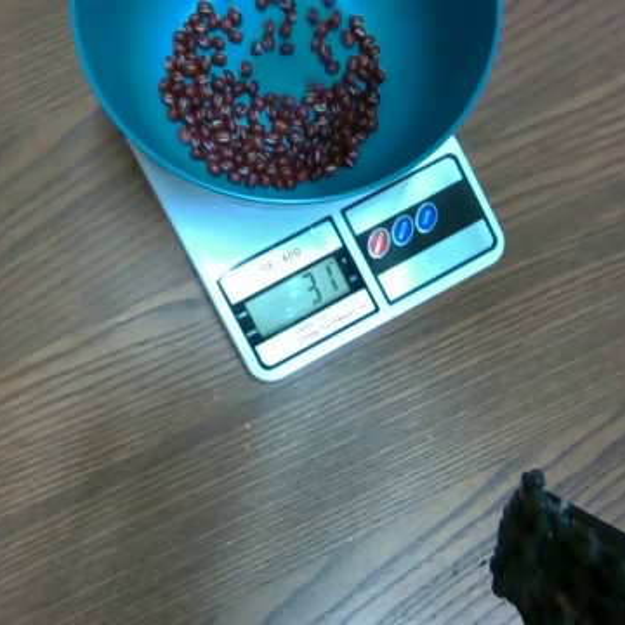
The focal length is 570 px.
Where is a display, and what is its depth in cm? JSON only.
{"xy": [304, 294], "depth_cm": 29.1}
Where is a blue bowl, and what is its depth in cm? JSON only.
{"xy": [436, 33], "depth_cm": 25.7}
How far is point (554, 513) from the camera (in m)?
0.085
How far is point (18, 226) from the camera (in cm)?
31.1
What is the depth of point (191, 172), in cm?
26.5
